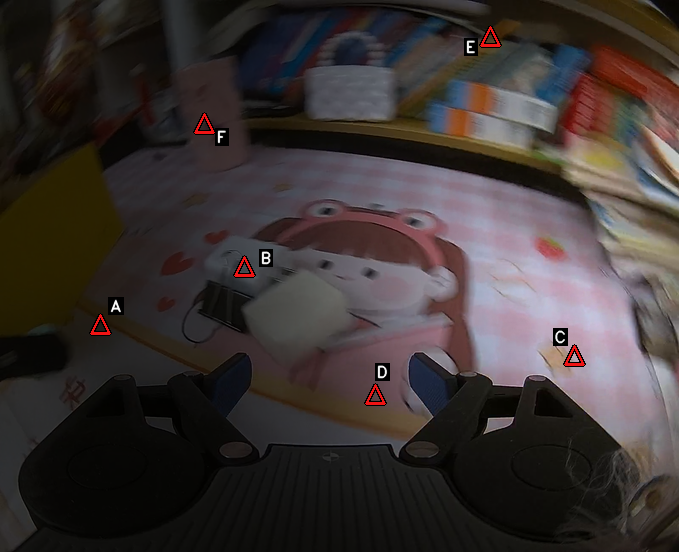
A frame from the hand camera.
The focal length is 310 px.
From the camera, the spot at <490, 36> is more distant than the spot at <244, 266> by 8.7 cm.
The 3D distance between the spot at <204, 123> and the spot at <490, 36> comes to 41.8 cm.
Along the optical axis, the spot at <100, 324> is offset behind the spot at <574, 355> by 4.4 cm.
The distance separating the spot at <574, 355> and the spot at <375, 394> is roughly 15.0 cm.
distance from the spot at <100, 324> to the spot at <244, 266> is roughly 14.3 cm
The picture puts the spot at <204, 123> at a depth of 36.3 cm.
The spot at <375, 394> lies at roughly 17.1 cm from the camera.
